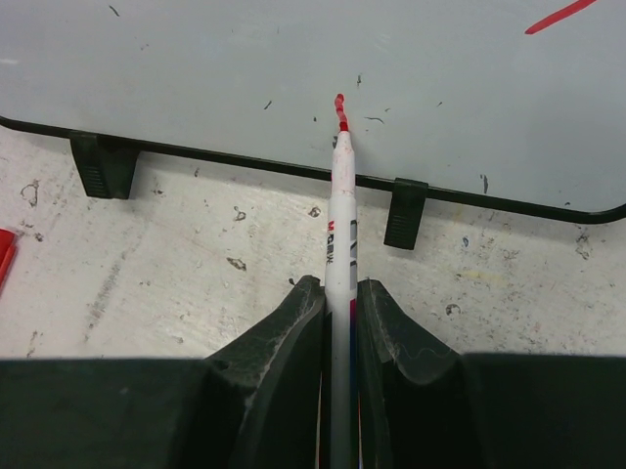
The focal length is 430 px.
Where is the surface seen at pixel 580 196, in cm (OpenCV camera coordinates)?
(9.9, -1.4, 14.9)

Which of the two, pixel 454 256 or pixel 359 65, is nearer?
pixel 359 65

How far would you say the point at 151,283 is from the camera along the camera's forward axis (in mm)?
217

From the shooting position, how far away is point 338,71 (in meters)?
0.146

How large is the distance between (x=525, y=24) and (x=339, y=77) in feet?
0.199

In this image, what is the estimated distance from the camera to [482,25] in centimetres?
12.1

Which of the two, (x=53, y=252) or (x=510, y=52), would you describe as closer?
(x=510, y=52)

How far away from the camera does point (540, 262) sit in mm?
180

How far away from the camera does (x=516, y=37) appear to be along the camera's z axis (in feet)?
0.393

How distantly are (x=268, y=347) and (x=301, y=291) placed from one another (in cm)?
4.0

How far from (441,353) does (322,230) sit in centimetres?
12.8

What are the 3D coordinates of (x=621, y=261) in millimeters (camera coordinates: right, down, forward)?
(134, 12, 173)

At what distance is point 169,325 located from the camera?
0.695 feet

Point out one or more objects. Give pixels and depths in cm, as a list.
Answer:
- white marker (340, 215): 13.8 cm
- short red squiggle (339, 106): 15.5 cm
- whiteboard (231, 68): 15.8 cm

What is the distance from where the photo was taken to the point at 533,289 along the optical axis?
17.9cm

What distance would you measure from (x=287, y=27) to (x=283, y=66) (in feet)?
0.045

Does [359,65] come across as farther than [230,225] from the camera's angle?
No

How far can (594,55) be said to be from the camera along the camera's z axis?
0.381ft
